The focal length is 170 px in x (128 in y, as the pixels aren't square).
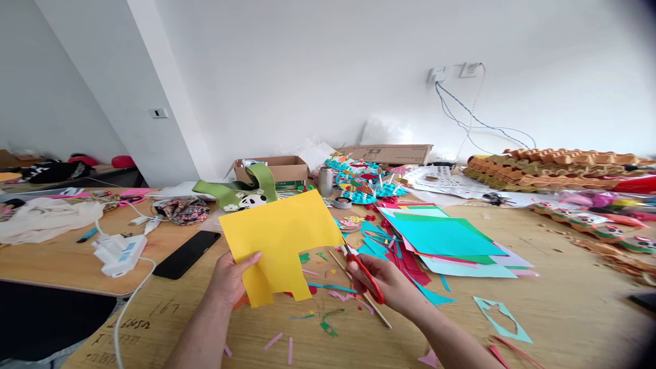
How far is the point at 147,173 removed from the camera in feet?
3.833

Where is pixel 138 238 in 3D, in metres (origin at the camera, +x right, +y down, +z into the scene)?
(-0.567, 0.216, 0.402)

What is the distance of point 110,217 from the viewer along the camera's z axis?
19.91 inches

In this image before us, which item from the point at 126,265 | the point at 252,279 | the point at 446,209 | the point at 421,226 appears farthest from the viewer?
the point at 446,209

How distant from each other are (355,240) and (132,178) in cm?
198.2

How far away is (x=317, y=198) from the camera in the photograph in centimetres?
33.0

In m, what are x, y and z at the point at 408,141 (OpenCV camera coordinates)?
(0.429, -0.318, 1.035)

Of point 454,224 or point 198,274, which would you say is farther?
point 454,224

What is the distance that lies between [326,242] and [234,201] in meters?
0.412

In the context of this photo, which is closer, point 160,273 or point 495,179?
point 160,273

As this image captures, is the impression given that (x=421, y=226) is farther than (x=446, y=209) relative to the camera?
No

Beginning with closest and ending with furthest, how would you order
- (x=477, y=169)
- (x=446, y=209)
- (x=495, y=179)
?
(x=446, y=209) < (x=495, y=179) < (x=477, y=169)

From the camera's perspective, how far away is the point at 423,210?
0.696 metres

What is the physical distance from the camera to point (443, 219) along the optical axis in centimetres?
64.8

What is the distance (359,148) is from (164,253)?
110.1 centimetres

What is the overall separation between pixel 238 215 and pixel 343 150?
3.235ft

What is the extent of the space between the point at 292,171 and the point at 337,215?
0.306 metres

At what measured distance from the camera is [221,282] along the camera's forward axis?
24.4 centimetres

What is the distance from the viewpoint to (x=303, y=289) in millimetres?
271

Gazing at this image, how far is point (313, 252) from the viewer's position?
0.454 metres

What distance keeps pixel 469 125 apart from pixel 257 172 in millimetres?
1240

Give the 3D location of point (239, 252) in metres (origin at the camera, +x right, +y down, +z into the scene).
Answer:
(-0.169, 0.172, 0.297)

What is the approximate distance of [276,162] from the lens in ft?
2.868
